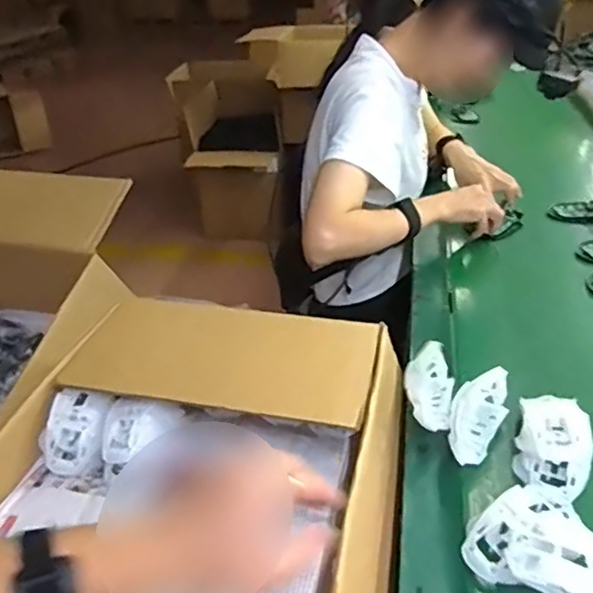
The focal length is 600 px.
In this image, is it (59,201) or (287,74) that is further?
(287,74)

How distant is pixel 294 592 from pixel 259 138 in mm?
2357

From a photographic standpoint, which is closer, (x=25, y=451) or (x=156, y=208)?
(x=25, y=451)

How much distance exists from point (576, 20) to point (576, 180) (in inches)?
28.35

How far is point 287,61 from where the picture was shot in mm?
2349

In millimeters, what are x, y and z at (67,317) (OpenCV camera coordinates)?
(-348, 32, 908)

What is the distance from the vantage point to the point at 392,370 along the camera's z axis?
69.0 centimetres

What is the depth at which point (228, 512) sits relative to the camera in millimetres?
383

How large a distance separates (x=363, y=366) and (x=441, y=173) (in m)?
0.65

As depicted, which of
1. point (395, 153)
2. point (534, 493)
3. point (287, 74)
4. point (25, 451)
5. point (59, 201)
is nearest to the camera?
point (534, 493)

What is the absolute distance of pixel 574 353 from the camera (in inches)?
29.47

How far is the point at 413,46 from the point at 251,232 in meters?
1.60

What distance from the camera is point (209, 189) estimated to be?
8.030ft

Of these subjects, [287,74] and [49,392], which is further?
[287,74]

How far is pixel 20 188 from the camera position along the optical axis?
108.7 centimetres

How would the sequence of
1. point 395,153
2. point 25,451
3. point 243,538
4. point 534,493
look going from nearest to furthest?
point 243,538, point 534,493, point 25,451, point 395,153

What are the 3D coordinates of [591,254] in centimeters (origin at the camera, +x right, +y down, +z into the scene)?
(46.2, -6.6, 93.6)

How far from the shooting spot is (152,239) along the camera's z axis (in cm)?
241.2

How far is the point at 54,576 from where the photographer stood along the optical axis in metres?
0.35

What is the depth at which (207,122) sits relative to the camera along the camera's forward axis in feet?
8.16

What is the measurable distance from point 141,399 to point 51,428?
96mm

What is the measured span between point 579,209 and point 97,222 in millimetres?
870

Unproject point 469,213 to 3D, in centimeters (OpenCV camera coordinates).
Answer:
(26.9, -13.0, 92.9)
